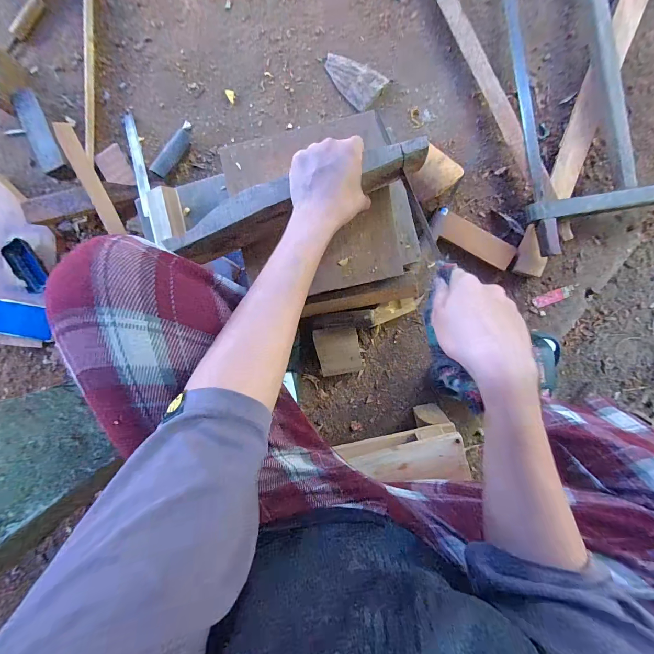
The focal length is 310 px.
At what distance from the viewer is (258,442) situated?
0.238m

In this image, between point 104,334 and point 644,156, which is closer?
point 104,334

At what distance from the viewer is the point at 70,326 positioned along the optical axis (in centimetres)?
23.8

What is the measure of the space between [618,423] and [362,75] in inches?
30.07

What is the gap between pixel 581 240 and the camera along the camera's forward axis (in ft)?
2.156

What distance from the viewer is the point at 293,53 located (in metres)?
0.643

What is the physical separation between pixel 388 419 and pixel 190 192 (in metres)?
0.591

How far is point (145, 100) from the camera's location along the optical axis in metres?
0.660

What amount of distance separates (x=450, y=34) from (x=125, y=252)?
2.432 feet

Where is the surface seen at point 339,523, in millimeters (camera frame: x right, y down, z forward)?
(13, 201, 322)

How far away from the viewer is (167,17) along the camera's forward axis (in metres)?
0.643

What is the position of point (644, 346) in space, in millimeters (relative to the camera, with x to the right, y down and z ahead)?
(766, 47, 760)

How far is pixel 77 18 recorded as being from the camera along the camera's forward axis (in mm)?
659

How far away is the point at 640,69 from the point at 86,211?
1151 millimetres

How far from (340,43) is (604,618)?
35.74 inches

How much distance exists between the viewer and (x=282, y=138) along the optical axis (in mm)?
427

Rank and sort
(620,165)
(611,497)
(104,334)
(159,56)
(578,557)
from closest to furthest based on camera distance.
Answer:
(104,334) < (578,557) < (611,497) < (620,165) < (159,56)

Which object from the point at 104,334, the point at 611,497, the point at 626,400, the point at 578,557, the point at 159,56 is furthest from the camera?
the point at 626,400

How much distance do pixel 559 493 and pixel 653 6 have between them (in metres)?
0.975

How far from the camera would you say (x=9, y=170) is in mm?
679

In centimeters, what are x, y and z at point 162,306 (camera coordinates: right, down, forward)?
(-13.6, -1.7, 25.9)

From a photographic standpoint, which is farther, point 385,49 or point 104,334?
point 385,49

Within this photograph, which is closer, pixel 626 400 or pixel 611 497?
pixel 611 497
